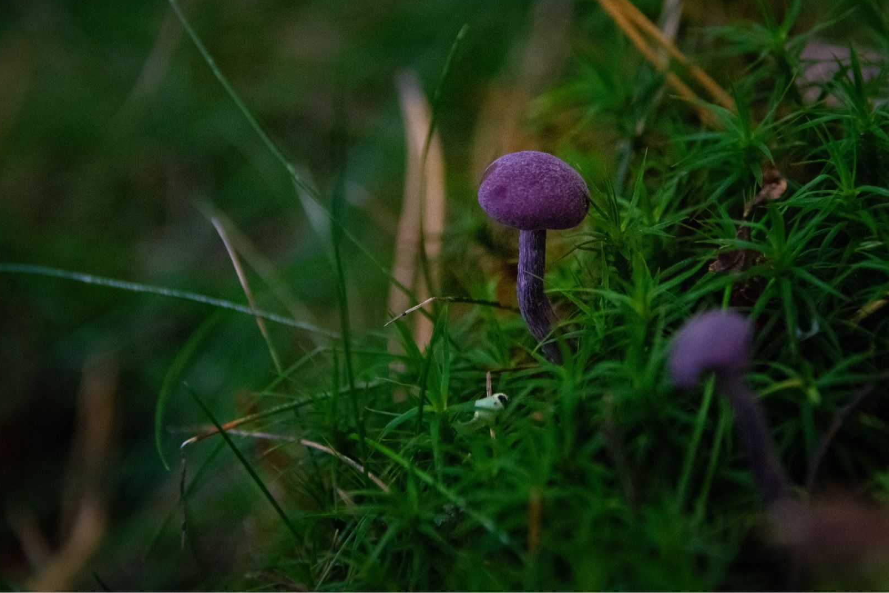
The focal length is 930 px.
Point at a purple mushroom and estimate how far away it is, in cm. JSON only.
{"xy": [534, 213], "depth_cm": 14.9}
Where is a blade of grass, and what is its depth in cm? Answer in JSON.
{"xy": [343, 330], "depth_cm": 15.6}
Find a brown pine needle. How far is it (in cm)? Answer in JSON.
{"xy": [652, 34], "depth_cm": 21.2}
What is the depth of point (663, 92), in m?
0.21
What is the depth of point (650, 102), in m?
0.21
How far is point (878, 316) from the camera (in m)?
0.15
